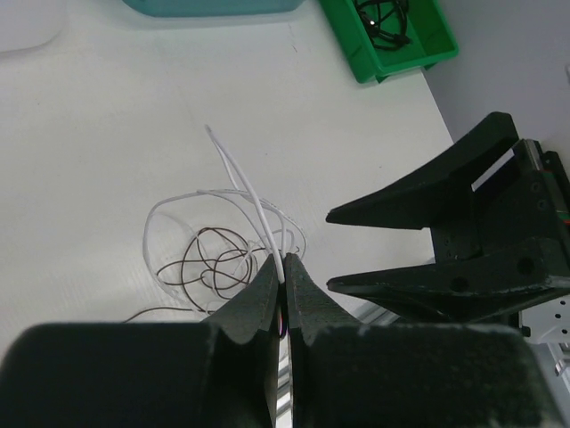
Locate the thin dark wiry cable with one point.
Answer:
(209, 267)

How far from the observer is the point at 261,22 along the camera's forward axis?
21.56 inches

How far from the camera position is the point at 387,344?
3.3 centimetres

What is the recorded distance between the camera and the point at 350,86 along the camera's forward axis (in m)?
0.61

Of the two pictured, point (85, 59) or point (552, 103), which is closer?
point (85, 59)

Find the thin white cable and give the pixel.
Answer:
[246,183]

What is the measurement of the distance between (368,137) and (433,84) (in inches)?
11.63

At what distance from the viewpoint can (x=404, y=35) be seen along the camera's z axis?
0.70 metres

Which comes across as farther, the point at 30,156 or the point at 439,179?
the point at 30,156

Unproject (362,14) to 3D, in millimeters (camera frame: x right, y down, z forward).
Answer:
(139, -376, 637)

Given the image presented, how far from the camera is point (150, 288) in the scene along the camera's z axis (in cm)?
39.5

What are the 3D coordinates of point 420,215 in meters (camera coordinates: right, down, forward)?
(0.093, -0.003, 0.242)

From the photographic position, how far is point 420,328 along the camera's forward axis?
1.34 inches

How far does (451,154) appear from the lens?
205mm

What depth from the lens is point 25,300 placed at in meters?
0.34

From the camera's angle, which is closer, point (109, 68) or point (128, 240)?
point (128, 240)

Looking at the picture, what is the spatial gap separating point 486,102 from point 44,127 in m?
0.75

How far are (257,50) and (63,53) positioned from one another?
0.856 ft

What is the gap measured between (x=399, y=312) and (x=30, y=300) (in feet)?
1.14
